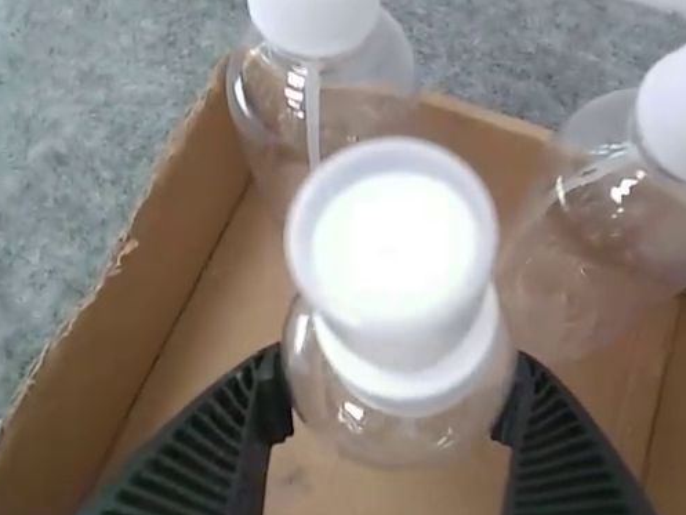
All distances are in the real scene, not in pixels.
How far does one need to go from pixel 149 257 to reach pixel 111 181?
0.240 ft

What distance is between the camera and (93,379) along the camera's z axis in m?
0.177

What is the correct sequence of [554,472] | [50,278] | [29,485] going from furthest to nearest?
[50,278]
[29,485]
[554,472]

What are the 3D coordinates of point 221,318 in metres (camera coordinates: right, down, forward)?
(-0.042, 0.021, 0.216)

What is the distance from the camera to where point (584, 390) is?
199 mm

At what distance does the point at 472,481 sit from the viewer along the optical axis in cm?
19.1

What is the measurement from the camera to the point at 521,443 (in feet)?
0.333

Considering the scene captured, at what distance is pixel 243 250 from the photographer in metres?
0.225

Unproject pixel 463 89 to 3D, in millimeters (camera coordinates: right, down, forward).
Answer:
(50, -69, 255)

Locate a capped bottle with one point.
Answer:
(387,264)

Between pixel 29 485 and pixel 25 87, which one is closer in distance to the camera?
pixel 29 485

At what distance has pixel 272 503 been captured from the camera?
0.627 feet

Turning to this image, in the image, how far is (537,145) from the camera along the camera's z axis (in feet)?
0.604

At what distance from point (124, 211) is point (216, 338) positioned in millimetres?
62

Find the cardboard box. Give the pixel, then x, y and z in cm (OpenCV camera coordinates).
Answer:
(126, 332), at (-6.3, 2.2, 18.5)

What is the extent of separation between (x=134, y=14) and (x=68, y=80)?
0.042 meters

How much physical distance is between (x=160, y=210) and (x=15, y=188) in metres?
0.094

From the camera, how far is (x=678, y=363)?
0.626 ft

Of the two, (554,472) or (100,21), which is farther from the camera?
(100,21)
